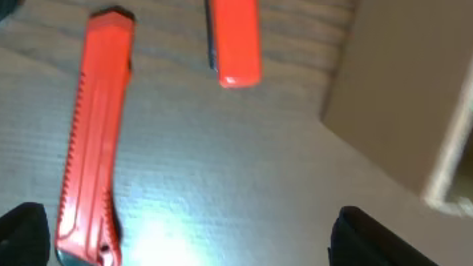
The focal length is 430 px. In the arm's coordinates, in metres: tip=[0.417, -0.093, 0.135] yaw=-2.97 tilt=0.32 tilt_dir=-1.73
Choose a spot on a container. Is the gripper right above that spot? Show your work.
Container: at (429, 35)
Where the gripper would land: (157, 95)
Error right in the image ≈ 0.107 m
Error up in the image ≈ 0.038 m
Image right, in the arm's axes = (cos(yaw), sin(yaw)) = (cos(-2.97), sin(-2.97)) = (-0.985, -0.171)
Image up, in the arm's axes = (-sin(yaw), cos(yaw)) = (0.171, -0.985)
Move = error right × image right + error up × image up = 0.107 × (-0.985, -0.171) + 0.038 × (0.171, -0.985) = (-0.099, -0.056) m
Goal = tip + move = (0.417, -0.093) + (-0.099, -0.056) = (0.318, -0.149) m
Length of the move = √((-0.099)² + (-0.056)²) = 0.114 m
Lined up (within 0.02 m)? 0.114 ≥ 0.02, so no
